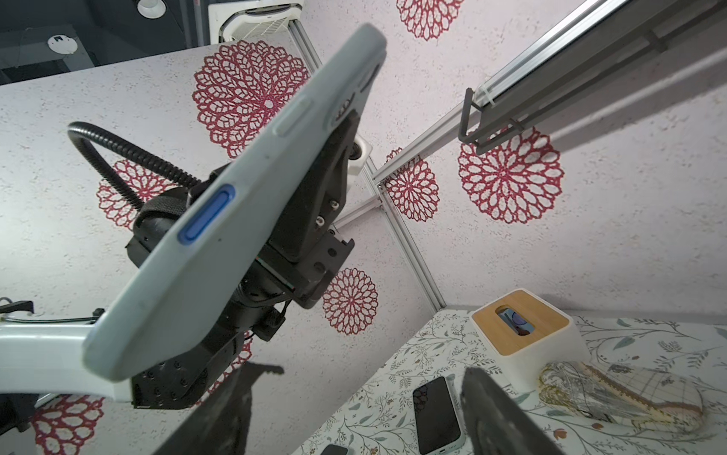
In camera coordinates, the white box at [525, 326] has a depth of 0.486 metres.
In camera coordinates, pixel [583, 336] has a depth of 0.483 metres.
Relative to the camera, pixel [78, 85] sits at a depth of 0.629 metres.
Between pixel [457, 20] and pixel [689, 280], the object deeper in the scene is pixel [457, 20].
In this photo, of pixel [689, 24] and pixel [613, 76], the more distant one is pixel [613, 76].
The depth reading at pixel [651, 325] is 0.430 metres.
